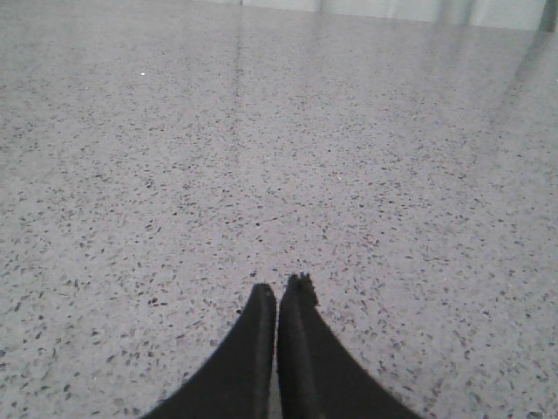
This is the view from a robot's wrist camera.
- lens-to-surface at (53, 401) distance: 13.4cm
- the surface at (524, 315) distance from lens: 17.3cm
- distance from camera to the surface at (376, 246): 20.1cm
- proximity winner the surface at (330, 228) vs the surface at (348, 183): the surface at (330, 228)
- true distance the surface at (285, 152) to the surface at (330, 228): 7.5cm
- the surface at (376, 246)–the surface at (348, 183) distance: 5.2cm
